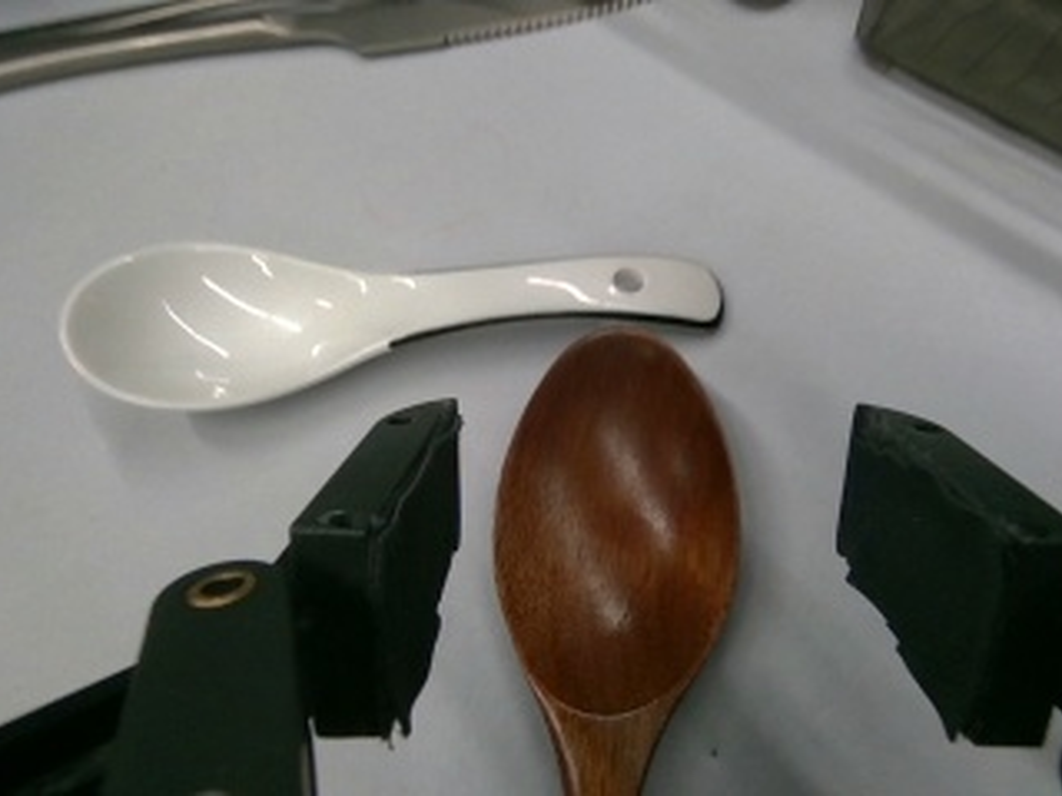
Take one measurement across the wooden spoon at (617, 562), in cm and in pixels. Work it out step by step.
Real size ≈ 4.0 cm
Edge pixels: (496, 562), (735, 562)
Size in pixels = 735 - 496 = 239 px
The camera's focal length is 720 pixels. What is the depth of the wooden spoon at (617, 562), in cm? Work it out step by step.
Distance = focal length · real size / size in pixels = 720 · 4.0 / 239 = 12.1 cm
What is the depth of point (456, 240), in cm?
17.2
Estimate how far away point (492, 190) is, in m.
0.178
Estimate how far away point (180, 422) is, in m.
0.157
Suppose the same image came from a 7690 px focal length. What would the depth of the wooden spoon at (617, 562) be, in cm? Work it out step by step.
Distance = focal length · real size / size in pixels = 7690 · 4.0 / 239 = 128.7 cm
